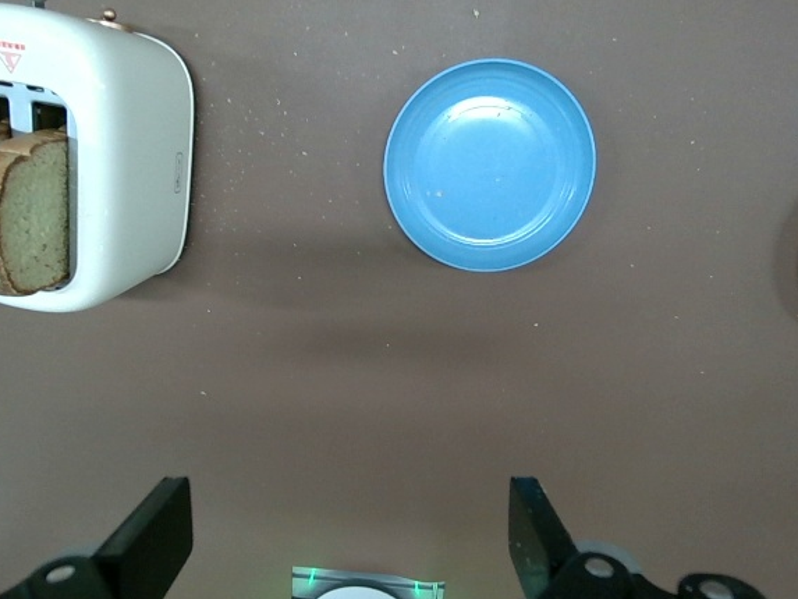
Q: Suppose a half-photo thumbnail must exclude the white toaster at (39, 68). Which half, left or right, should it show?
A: right
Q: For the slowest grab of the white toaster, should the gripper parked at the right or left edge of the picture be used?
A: right
